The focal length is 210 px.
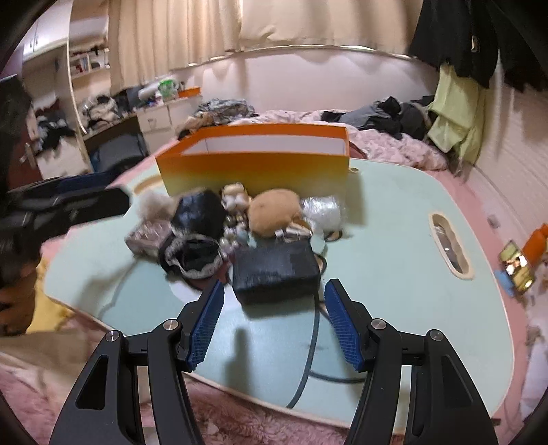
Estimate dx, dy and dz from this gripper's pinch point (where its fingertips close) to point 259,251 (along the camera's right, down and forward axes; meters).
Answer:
(-0.010, -0.022, 0.014)

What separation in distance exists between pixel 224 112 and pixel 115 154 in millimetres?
1018

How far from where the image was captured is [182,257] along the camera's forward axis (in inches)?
6.11

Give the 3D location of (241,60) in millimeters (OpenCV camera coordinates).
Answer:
(-224, -1224, 1151)

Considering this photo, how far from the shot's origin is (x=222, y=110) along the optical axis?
1291mm

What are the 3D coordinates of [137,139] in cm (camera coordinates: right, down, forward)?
(-118.2, -79.4, 145.1)

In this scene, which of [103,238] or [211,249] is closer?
[211,249]

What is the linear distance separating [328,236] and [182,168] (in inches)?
7.20

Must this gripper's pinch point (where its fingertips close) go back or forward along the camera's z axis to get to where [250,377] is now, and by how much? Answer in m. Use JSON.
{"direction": "back", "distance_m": 0.029}

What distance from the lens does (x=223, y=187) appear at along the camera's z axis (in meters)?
0.228

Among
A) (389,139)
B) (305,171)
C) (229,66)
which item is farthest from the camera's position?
(229,66)

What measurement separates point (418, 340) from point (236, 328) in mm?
107

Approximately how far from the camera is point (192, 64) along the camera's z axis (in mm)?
1156

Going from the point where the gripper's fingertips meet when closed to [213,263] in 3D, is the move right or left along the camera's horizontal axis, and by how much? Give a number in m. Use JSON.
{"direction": "left", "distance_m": 0.044}

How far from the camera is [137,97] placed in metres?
1.383

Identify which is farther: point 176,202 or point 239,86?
point 239,86

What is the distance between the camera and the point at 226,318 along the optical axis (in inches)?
5.25

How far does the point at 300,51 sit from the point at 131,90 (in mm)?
1535

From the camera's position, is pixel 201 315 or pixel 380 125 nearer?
pixel 201 315

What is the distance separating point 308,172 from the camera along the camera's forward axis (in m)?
0.192

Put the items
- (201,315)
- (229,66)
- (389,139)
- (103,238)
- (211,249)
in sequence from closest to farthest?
(201,315) → (211,249) → (103,238) → (389,139) → (229,66)

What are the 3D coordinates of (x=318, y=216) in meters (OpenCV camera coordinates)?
(0.040, -0.011, 0.180)

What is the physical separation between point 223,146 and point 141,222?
0.193 m

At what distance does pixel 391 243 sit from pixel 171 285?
19.9 cm

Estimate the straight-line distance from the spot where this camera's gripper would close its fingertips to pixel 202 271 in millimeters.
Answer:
56

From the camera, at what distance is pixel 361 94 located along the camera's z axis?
1064 mm

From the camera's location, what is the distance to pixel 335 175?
7.40 inches
